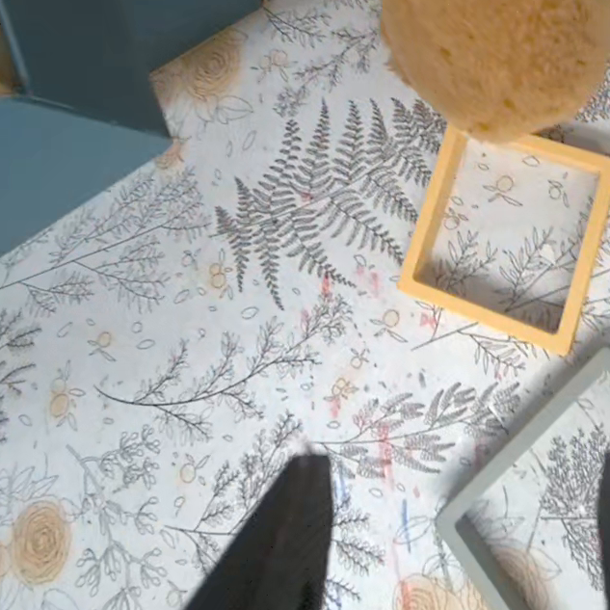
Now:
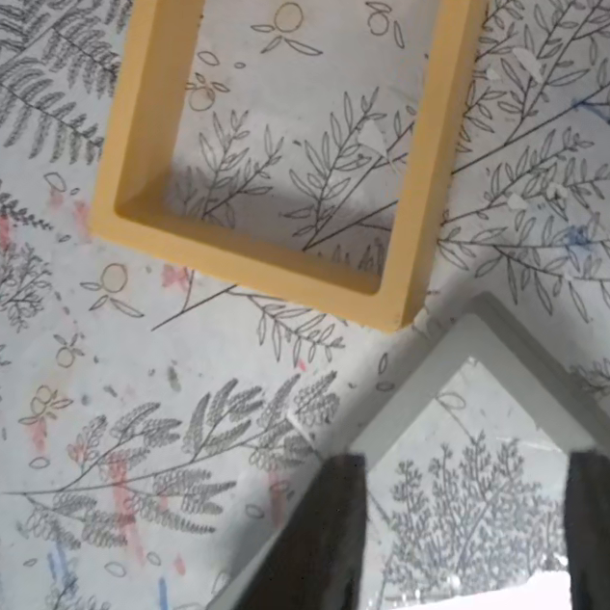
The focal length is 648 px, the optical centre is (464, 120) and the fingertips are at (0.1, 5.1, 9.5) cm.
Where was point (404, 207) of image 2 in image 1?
[572, 291]
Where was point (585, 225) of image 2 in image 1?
out of view
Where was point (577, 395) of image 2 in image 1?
out of view
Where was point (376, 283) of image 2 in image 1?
[555, 330]
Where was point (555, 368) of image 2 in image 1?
out of view
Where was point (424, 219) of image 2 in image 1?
[581, 299]
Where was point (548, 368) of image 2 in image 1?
out of view
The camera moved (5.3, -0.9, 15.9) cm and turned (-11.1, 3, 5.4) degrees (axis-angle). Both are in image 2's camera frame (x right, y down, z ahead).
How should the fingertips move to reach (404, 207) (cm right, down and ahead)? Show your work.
Match in image 1: (572, 291)
Lens distortion: small
Corrected for the turn = (572, 291) rotated by (11.1, -3, -5.4) degrees = (544, 152)
Parallax in x = 544 - 404 = 140 px
Pixels from centre = 544 - 464 = 80 px
Depth = (focal length × move right - pixels from centre × move ahead) / parallax = (648 × 5.3 - 80 × 15.9) / 140 = (3434.4 - 1272) / 140 = 2162.4 / 140 = 15.4 cm
Right of the camera ≈ -1.4 cm
Down from the camera ≈ 1.9 cm
Offset = (right, down, depth) - fingertips = (-1.4, 1.9, 15.4) - (0.1, 5.1, 9.5) = (-1.5, -3.2, 5.9) cm
Between the fingers? no
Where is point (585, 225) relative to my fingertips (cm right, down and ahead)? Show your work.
Match in image 1: out of view, so can't triangulate
Depth ≈ 16.2 cm
Right of the camera ≈ 3.0 cm
Down from the camera ≈ 2.4 cm
Offset = (right, down, depth) - fingertips = (3.0, 2.4, 16.2) - (0.1, 5.1, 9.5) = (2.9, -2.7, 6.7) cm
Between the fingers? no
